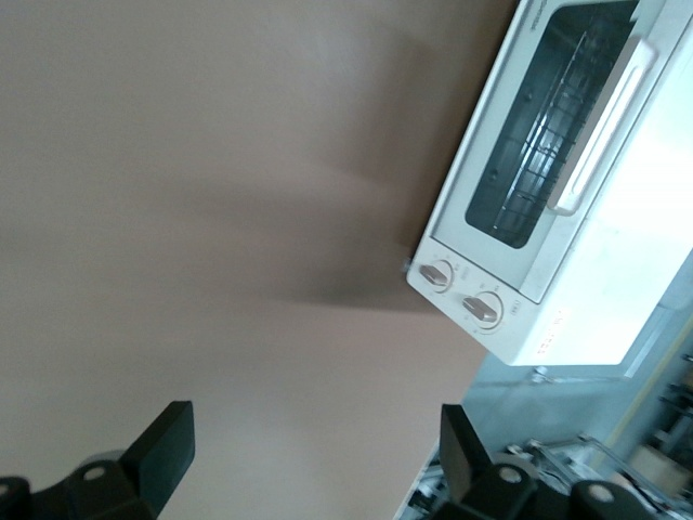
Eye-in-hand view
EE-frame delta to the handle at (636, 59): 8.6 in to the right, 7.1 in up, 6.9 in forward
